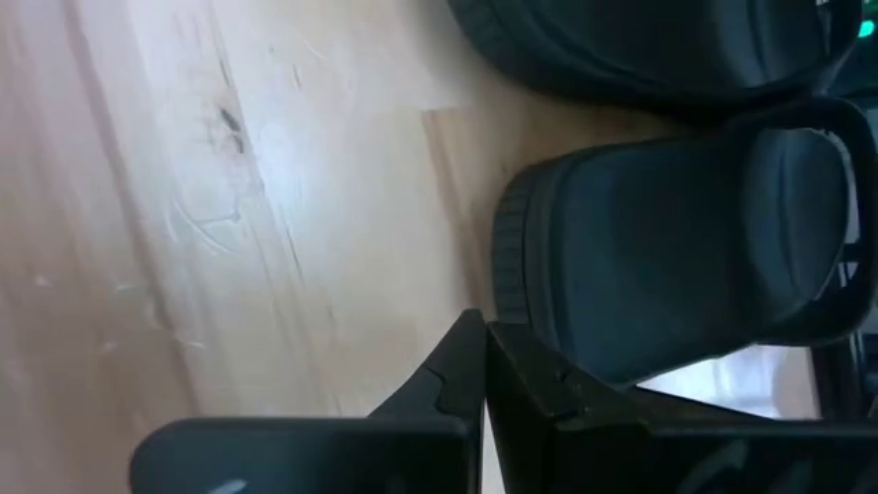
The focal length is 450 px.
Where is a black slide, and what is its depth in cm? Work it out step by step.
Position in the image: (668, 239)
Endpoints: (667, 140), (714, 356)
Size in pixels = sqrt((714 - 667)**2 + (356 - 140)**2) = 221 px
Real size ~ 8.1 cm
Depth = focal length * real size / size in pixels = 450 * 8.1 / 221 = 16.5 cm
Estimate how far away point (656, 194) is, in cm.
15.4
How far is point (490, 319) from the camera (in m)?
0.146
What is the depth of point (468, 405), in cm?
6.1
